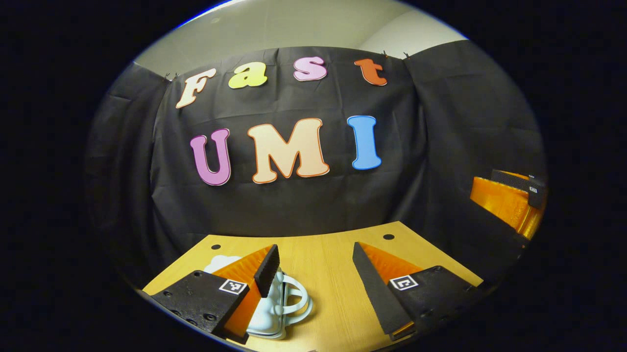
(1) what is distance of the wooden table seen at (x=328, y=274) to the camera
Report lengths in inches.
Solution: 16.6
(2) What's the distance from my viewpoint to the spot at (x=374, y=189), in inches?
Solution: 29.3
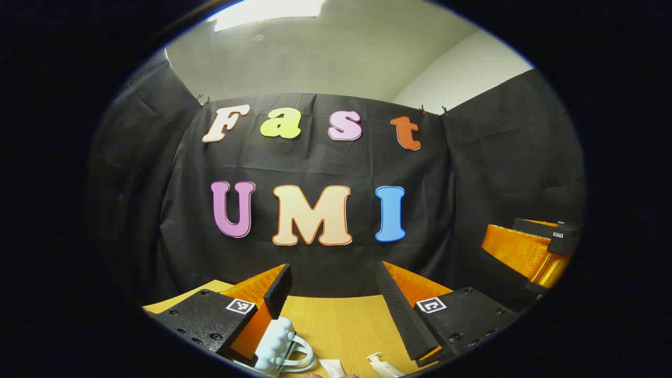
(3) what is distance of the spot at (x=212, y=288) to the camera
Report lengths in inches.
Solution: 20.8
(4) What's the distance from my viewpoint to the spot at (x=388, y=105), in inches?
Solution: 37.3
